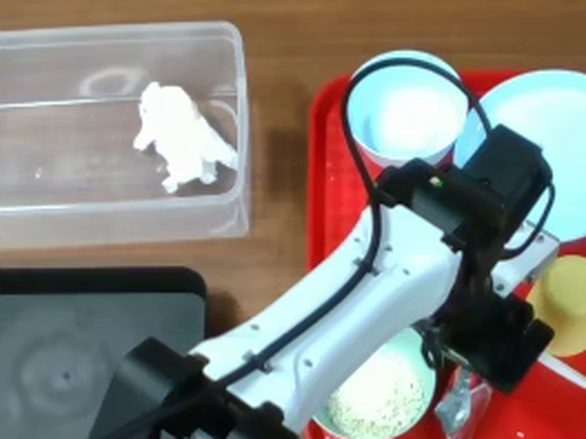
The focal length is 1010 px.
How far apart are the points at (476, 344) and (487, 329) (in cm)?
1.5
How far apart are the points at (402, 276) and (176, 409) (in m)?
0.143
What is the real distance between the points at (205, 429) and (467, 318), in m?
0.276
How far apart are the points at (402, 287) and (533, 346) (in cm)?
25.4
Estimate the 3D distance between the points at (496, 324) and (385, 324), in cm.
22.3
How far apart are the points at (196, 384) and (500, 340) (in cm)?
33.1
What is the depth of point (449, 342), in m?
0.780
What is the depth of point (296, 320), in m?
0.521
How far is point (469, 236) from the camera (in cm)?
59.4
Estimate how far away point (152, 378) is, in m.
0.474
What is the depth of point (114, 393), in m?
0.479
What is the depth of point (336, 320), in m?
0.530
